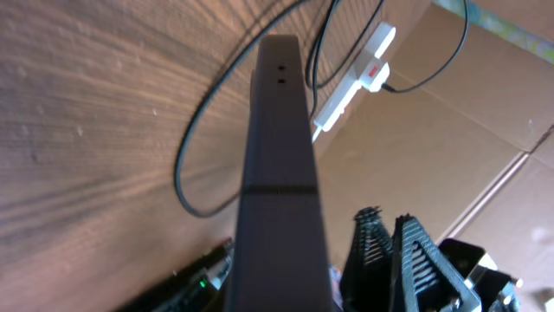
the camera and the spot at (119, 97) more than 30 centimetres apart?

No.

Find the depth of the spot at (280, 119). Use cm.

7.4 centimetres.

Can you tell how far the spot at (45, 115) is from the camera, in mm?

117 millimetres.

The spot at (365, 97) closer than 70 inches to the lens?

Yes.

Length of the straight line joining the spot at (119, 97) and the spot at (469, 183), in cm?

88.8 centimetres.

